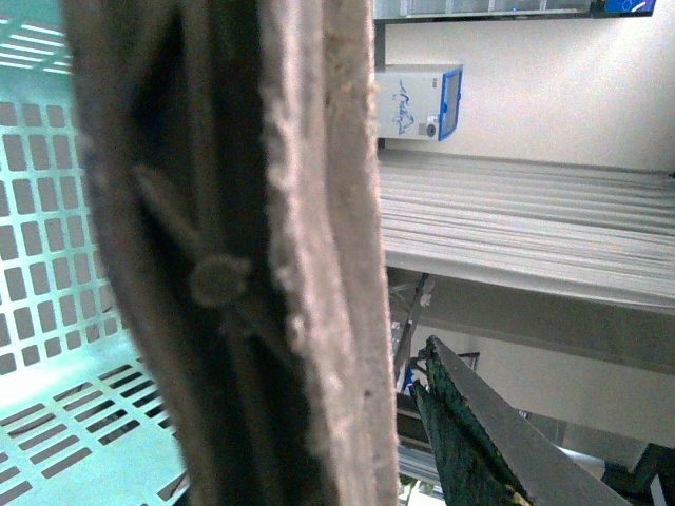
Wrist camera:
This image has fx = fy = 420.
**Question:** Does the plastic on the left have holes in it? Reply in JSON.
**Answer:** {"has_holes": true}

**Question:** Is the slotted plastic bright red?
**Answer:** No, it is a pale green colour.

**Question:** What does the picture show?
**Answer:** A blurry brown and grey object fills the middle of the view, with a pale green slotted plastic container on the left and a room with white surfaces on the right.

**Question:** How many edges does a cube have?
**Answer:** A cube has 12 edges.

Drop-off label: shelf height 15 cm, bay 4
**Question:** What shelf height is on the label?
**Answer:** 15 cm

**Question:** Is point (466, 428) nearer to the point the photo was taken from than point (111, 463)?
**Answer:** Yes.

